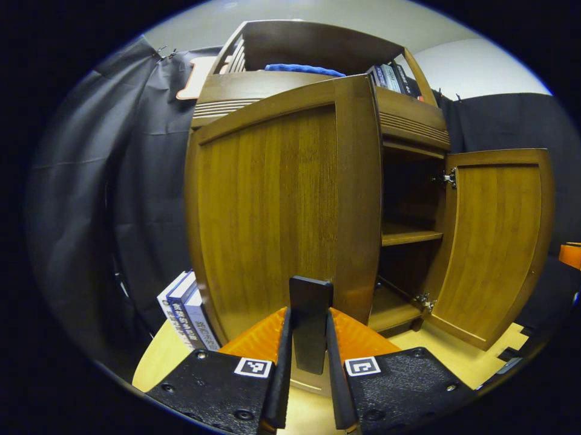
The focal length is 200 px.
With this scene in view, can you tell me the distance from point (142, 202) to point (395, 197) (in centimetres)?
84.9

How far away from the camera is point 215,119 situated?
25.5 centimetres

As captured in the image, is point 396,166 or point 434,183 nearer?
point 434,183

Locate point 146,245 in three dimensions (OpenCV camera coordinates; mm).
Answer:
(-525, 110, 555)

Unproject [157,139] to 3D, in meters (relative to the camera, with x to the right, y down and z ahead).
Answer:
(-0.510, -0.332, 0.544)

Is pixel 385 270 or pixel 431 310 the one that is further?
pixel 385 270

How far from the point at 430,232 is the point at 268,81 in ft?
1.67

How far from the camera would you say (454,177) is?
309mm

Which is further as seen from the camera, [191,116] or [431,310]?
[191,116]

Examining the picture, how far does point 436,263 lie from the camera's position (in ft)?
1.23

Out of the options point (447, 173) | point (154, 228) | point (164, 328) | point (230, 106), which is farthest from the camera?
point (154, 228)

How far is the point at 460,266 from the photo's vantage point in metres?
0.30

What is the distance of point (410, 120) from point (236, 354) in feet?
1.58

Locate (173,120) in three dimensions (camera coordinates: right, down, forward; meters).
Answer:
(-0.469, -0.430, 0.569)

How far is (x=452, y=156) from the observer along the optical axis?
0.998 ft

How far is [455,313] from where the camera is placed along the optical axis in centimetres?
27.6

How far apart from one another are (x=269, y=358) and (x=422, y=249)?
52.3 cm

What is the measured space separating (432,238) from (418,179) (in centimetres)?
18.7

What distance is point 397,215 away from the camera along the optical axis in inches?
20.66

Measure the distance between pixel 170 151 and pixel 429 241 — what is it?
905 mm

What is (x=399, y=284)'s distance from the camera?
53.8cm

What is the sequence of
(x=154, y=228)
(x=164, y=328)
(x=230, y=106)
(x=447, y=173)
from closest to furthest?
(x=230, y=106)
(x=447, y=173)
(x=164, y=328)
(x=154, y=228)

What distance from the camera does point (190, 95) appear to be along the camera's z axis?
1.826 feet
